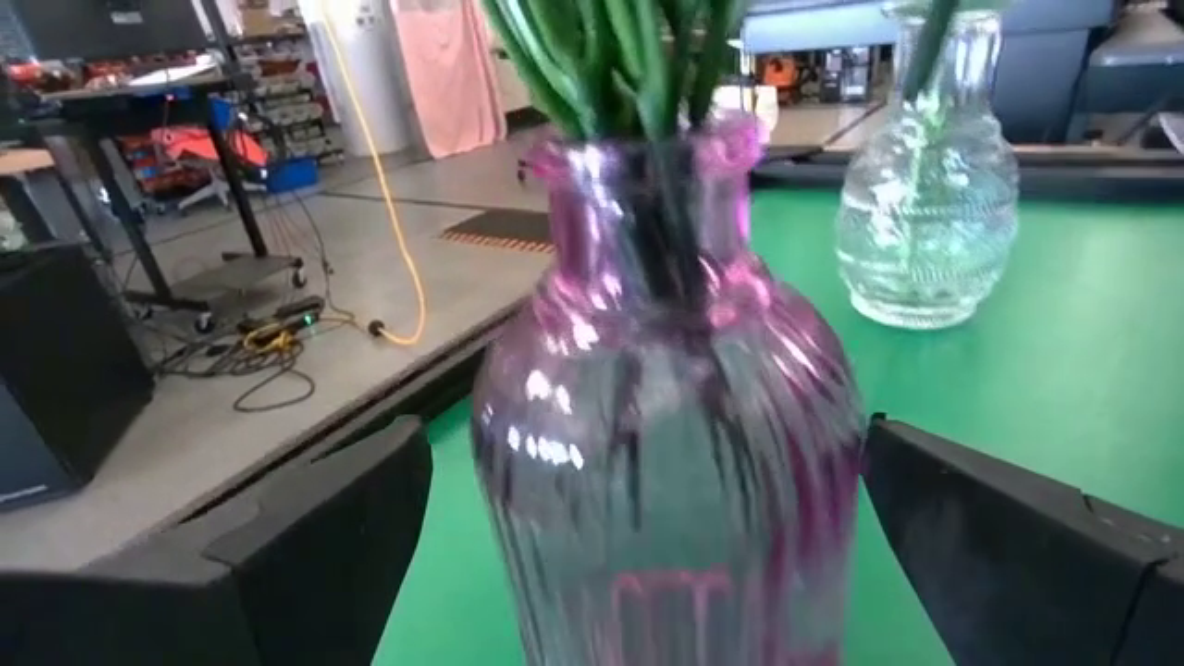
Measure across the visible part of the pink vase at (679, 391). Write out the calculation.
Real span ≈ 5.7 cm
Edges: (476, 391), (855, 391)
Apparent span = 855 - 476 = 379 px
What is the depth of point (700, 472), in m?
0.077
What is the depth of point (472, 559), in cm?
18.3
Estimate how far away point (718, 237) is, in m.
0.077
